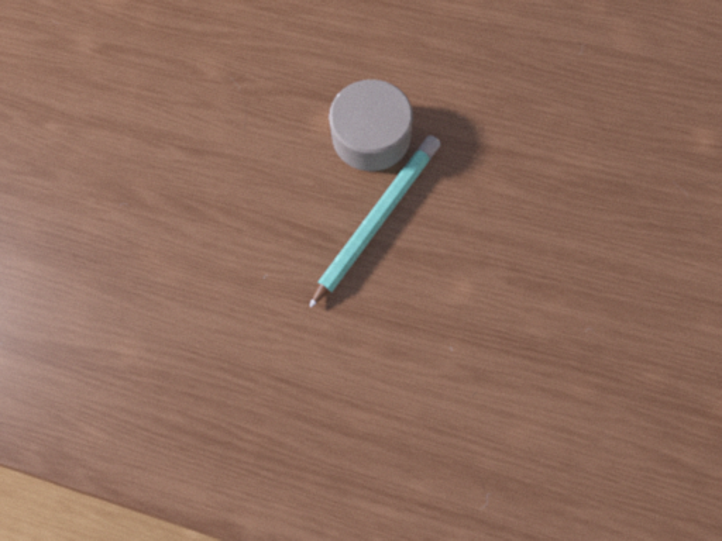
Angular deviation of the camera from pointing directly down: 16°
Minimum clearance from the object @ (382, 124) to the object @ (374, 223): 5 millimetres
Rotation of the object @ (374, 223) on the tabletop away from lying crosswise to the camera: 55°
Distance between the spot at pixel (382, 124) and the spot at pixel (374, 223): 54 millimetres
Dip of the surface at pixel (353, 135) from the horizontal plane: 1°
